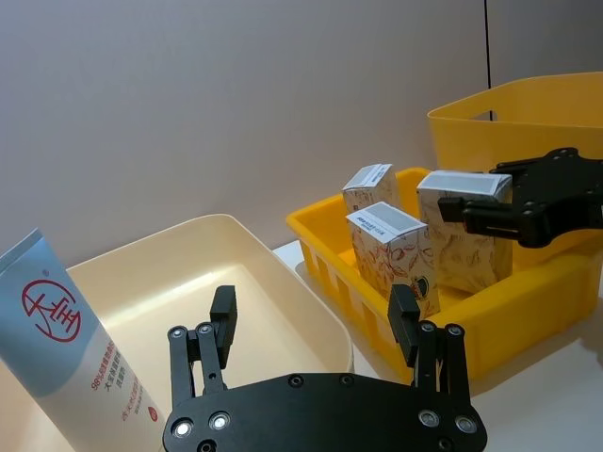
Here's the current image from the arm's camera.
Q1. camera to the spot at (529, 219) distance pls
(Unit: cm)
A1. 22.0 cm or so.

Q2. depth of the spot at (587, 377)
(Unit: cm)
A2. Maybe 23.7 cm.

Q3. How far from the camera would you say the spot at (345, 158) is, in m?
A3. Somewhere near 0.516 m.

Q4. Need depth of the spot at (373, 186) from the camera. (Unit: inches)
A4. 13.5 in or so.

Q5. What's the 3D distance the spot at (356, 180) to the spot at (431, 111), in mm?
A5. That's roughly 204 mm.

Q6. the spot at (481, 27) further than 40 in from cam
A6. no

